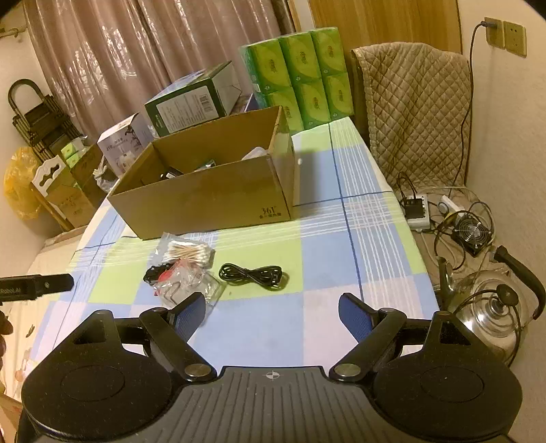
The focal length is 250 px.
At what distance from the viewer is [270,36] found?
1.118 metres

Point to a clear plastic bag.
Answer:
(191,283)

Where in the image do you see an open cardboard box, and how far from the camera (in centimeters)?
[212, 201], 40.3 centimeters

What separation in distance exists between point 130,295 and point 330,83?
67.0cm

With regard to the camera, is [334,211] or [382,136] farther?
[382,136]

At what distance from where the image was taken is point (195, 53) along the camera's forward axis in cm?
121.5

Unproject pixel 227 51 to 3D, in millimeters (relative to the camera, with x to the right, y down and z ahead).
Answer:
(-280, -1140, 1253)

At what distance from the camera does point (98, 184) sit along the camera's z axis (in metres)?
1.142

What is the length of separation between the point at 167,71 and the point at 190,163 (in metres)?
1.189

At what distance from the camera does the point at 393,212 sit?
375 millimetres

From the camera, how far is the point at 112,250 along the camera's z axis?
51.2 centimetres

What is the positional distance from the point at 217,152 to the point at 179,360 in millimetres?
568

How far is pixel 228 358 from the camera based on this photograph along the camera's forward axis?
287 millimetres

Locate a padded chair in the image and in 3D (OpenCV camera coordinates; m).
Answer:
(413,102), at (0.431, -0.410, 0.618)

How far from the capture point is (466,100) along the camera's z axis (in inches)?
22.40

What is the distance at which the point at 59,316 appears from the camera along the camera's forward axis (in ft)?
1.345

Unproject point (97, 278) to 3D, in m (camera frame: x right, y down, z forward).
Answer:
(-0.386, 0.094, 0.461)

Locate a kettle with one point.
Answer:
[491,314]

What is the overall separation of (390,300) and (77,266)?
2.256 feet

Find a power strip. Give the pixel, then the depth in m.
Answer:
[419,224], 0.686 m

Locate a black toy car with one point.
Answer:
(154,273)

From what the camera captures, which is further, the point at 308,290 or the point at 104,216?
the point at 104,216

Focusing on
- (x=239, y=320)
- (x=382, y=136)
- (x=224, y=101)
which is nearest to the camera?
(x=239, y=320)
